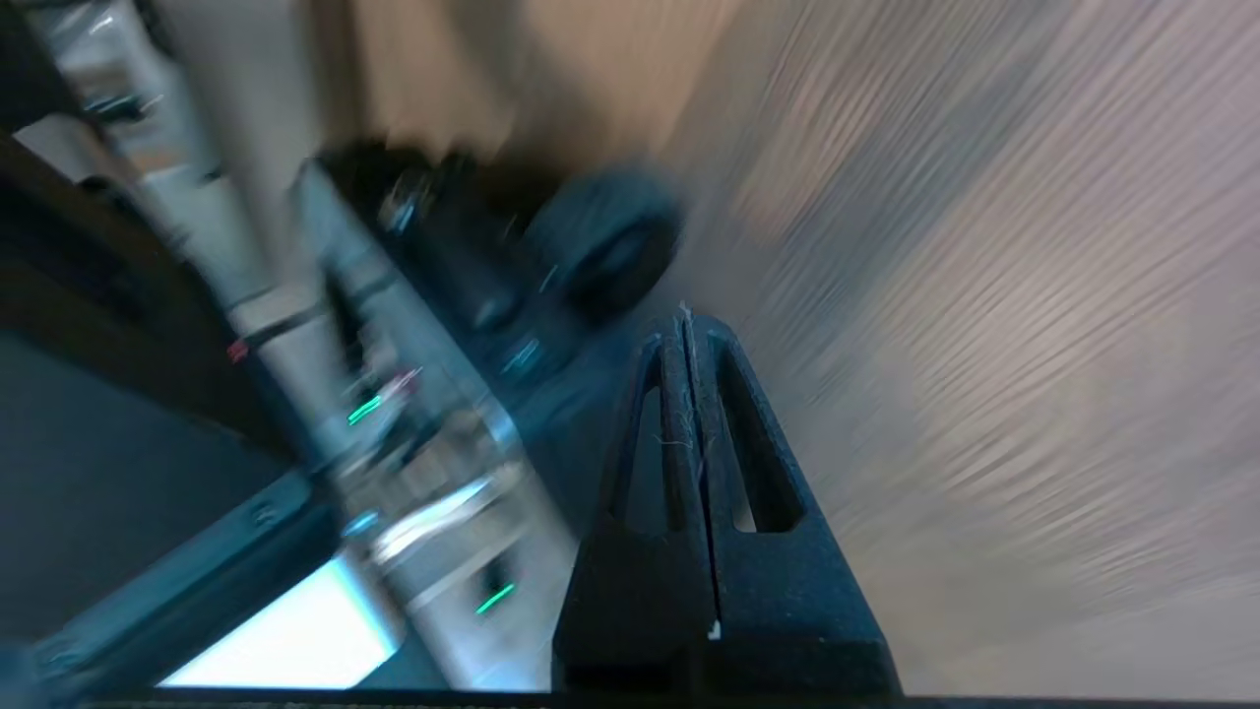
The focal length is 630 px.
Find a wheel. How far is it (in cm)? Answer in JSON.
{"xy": [601, 232], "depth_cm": 44.8}
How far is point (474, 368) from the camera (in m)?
0.373
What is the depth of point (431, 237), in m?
0.403
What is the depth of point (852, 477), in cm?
50.6
